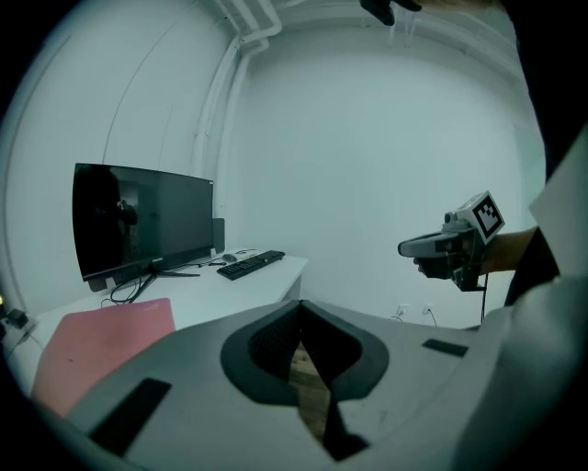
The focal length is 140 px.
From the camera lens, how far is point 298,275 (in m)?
0.744

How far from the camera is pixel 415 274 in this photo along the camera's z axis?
84.9 cm

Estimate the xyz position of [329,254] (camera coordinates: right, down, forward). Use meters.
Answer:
(0.245, 0.151, 1.001)

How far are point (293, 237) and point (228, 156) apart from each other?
80.6cm

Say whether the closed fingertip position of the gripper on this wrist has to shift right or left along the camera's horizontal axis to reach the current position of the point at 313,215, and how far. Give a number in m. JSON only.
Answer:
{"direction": "right", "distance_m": 0.119}

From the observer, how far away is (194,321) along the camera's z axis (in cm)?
31.1

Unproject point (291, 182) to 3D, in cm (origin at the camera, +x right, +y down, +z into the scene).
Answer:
(-3.4, -38.4, 100.0)

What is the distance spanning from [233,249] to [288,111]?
122.4cm

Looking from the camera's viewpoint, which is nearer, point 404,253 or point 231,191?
point 404,253

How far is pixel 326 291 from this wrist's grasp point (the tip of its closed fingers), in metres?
1.048

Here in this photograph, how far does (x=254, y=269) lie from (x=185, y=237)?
0.388 m

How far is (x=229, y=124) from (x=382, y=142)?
1153 mm

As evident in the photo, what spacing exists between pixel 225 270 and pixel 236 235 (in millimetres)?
600

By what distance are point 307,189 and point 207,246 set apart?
75.0 cm

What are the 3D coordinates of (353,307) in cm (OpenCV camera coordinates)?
(46.9, 60.8, 101.7)

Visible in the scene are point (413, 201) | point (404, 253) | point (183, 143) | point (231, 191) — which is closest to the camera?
point (404, 253)

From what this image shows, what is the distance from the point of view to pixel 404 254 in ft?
0.751

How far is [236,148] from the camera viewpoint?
1.048 metres

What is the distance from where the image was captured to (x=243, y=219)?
1.143 m

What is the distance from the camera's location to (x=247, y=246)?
116.9cm

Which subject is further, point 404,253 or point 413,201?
point 413,201

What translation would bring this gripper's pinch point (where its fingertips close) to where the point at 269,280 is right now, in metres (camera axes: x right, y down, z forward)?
(-0.135, 0.168, 0.530)

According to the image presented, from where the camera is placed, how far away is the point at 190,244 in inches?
23.30

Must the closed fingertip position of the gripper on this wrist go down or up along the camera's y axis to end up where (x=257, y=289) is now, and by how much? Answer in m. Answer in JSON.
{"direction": "down", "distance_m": 0.180}

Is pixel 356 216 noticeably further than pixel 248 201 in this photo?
No

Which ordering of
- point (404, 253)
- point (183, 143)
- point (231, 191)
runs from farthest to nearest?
point (231, 191)
point (183, 143)
point (404, 253)

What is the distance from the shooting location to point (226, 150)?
35.06 inches
